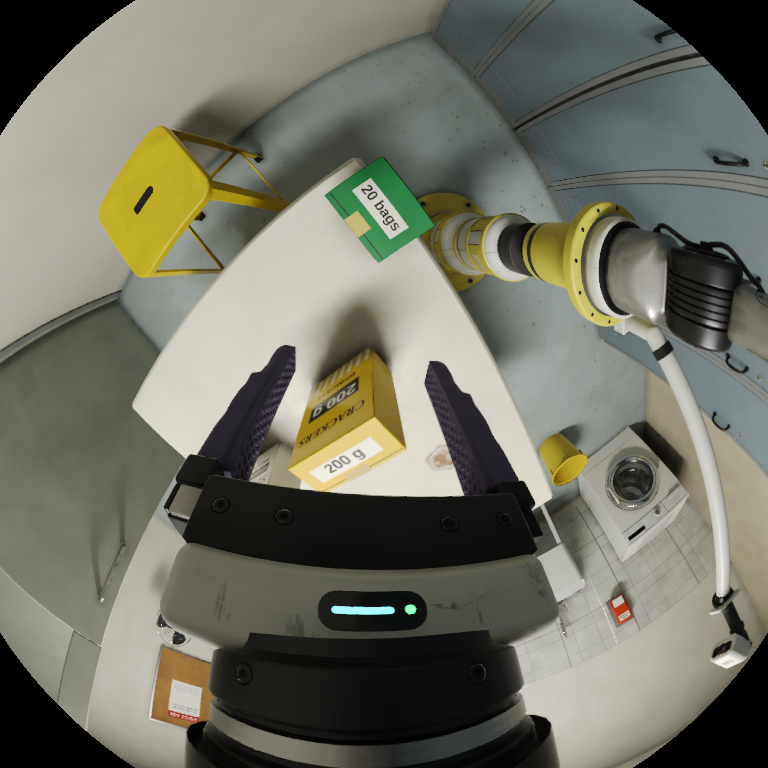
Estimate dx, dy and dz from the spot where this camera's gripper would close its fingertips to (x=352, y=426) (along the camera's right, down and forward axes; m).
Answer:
(-0.019, 0.056, 0.115)

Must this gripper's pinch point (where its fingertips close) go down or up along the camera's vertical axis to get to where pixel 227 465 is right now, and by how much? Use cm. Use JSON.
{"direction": "down", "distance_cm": 3.7}

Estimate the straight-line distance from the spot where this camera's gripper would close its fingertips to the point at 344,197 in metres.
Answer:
0.18

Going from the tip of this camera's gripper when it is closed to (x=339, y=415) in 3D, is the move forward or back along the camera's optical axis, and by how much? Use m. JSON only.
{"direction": "forward", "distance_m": 0.153}

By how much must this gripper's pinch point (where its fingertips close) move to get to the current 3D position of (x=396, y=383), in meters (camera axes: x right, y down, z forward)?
(0.035, 0.011, 0.306)

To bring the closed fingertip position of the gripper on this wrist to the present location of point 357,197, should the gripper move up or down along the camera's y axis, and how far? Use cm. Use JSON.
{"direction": "up", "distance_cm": 16.7}

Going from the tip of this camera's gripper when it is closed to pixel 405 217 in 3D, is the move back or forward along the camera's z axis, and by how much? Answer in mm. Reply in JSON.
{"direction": "forward", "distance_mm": 68}

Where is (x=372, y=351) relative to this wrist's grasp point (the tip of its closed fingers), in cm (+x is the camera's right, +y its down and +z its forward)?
(-0.4, -3.9, 26.1)

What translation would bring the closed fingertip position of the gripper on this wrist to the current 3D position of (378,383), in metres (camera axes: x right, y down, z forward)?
(0.006, 0.011, 0.184)

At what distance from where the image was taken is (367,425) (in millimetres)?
277

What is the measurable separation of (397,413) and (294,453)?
139 millimetres

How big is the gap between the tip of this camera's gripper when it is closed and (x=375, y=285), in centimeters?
26.0

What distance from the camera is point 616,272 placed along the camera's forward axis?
0.21m

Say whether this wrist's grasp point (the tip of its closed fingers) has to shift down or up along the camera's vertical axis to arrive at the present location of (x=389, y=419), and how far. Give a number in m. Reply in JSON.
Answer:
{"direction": "down", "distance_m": 0.051}

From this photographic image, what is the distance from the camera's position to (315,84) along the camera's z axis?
0.62m

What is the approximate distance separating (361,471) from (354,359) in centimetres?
19.0

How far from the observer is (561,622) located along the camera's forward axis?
1.18 m

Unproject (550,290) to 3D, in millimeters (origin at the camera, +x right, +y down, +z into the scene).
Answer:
(816, -458, 1129)

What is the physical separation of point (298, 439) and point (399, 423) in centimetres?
13.4

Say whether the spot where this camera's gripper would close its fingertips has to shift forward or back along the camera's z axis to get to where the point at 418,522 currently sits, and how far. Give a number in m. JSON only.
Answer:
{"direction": "back", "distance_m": 0.111}
